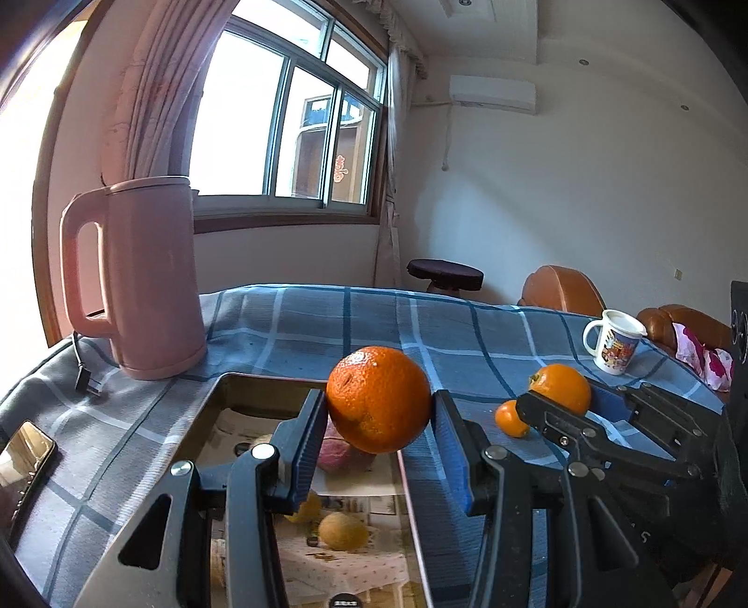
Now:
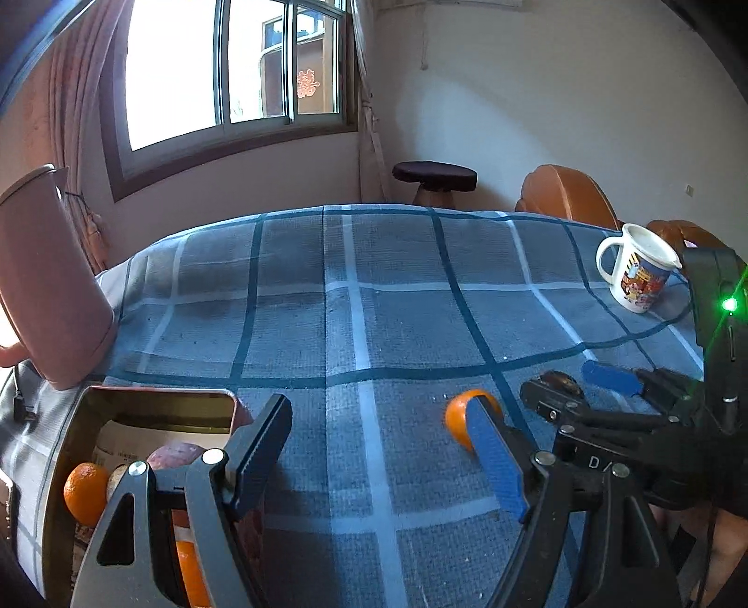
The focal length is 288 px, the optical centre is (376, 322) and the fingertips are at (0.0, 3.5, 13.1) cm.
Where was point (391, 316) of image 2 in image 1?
[448, 368]
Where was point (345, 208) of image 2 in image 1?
[410, 294]
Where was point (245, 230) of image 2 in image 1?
[334, 295]
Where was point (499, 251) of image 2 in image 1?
[515, 333]
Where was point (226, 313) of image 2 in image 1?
[323, 352]
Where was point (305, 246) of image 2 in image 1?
[382, 316]
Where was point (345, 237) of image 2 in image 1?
[412, 314]
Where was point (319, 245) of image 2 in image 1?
[393, 317]
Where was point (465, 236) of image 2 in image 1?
[492, 322]
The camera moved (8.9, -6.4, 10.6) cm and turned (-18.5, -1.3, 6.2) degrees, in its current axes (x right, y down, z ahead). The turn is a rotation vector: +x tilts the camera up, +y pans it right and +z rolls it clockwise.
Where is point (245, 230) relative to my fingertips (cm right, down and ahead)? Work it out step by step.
In image 1: (334, 295)
Lens distortion: too large to triangulate
Depth by eye: about 30.0 cm
Right of the camera: about -15.3 cm
Down from the camera: about -10.8 cm
From the fingertips = (right, down, depth) - fingertips = (-15.3, -10.8, 30.0) - (0.0, 3.5, 13.1) = (-15.3, -14.3, 16.9) cm
Would the fingertips close on that exact spot? no
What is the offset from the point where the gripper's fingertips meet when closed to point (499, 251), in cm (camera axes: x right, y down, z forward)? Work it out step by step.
In image 1: (515, 333)
Lens distortion: too large to triangulate
Depth by eye: about 31.7 cm
Right of the camera: about 14.8 cm
Down from the camera: about -8.6 cm
From the fingertips = (right, down, depth) - fingertips = (14.8, -8.6, 31.7) - (0.0, 3.5, 13.1) = (14.8, -12.1, 18.6) cm
Would the fingertips close on that exact spot? no
